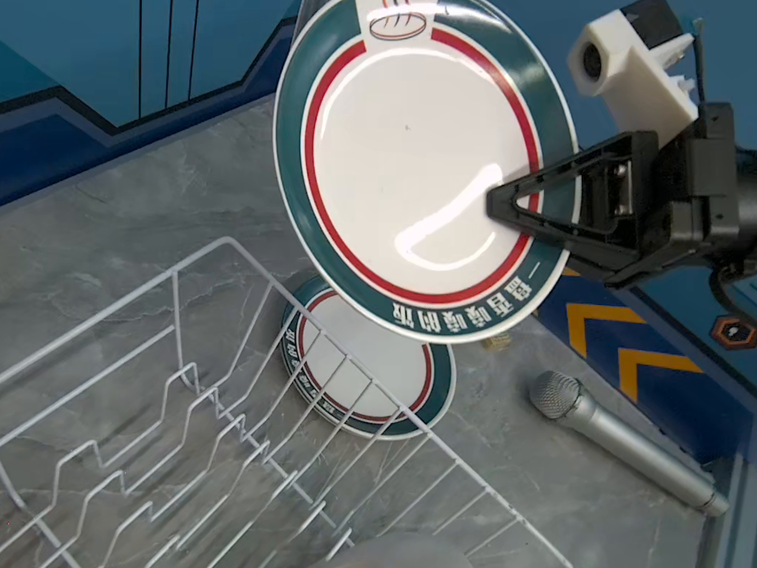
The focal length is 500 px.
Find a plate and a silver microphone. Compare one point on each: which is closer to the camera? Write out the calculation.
Plate: pixel (422, 110), depth ≈ 27.3 cm
Silver microphone: pixel (560, 397), depth ≈ 51.0 cm
Depths: 27.3 < 51.0
Closer to the camera: plate
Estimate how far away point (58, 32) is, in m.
0.42
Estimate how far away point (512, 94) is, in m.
0.28
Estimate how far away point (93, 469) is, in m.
0.38
